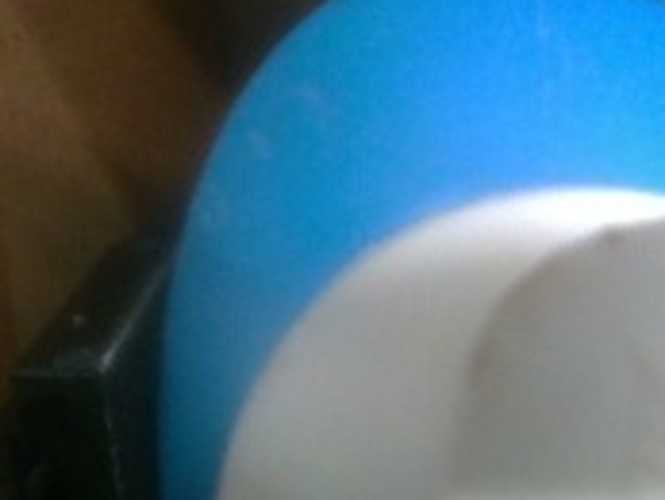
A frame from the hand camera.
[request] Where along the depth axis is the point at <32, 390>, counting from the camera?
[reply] It's roughly 6.9 cm from the lens.
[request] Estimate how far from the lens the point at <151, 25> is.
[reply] The point at <151, 25> sits about 15.4 cm away.
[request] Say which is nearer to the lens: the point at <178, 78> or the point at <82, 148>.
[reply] That's the point at <82, 148>.
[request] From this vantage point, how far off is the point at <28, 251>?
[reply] 9.3 cm from the camera.
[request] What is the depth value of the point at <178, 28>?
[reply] Estimated at 17.2 cm.
